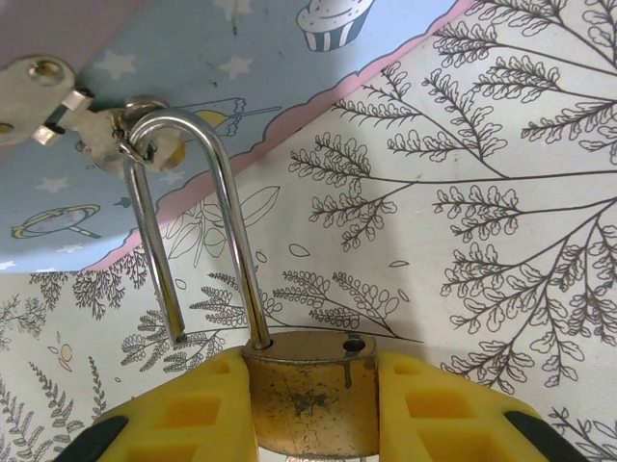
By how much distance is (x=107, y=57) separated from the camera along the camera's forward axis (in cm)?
6.2

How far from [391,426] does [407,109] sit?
74 mm

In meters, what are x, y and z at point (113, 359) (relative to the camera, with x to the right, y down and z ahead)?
(-0.076, 0.050, 0.143)

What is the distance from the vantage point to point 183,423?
73mm

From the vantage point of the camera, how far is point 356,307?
0.331 feet

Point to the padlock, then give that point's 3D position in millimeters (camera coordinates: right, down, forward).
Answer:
(310, 390), at (0, 33, 78)

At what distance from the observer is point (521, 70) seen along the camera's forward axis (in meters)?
0.086

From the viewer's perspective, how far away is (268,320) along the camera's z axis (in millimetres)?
113

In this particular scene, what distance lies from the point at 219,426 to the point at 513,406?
50mm

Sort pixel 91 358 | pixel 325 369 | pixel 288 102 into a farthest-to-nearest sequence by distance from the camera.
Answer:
pixel 91 358, pixel 288 102, pixel 325 369

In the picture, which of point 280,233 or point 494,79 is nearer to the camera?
point 494,79

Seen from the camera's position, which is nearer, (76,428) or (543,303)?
(543,303)

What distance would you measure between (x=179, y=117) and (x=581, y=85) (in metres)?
0.086

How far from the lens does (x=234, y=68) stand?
0.257 feet

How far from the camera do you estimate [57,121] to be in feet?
0.229

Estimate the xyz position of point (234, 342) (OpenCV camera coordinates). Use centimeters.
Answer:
(-2.4, 3.5, 11.8)

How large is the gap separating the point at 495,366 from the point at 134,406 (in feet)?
0.249

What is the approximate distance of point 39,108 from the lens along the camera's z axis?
0.209 feet
